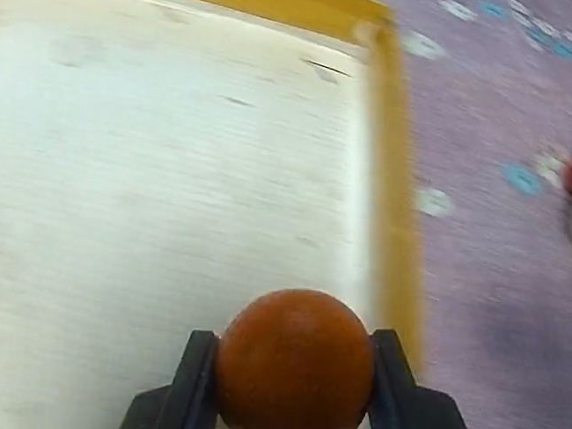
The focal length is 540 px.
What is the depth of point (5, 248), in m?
0.185
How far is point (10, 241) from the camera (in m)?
0.187
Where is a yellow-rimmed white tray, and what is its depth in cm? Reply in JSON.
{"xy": [105, 136], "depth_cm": 22.6}
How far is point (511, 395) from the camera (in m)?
0.214
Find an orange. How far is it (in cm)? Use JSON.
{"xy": [296, 355], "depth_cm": 9.8}
